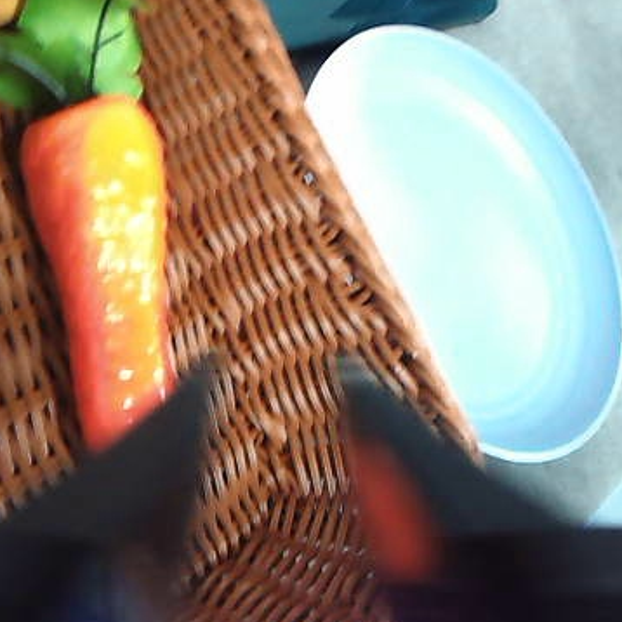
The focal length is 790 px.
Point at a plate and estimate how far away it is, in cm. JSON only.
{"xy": [475, 198], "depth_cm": 38.5}
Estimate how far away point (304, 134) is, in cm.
25.1
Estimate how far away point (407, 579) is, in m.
0.09
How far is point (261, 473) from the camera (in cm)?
26.0
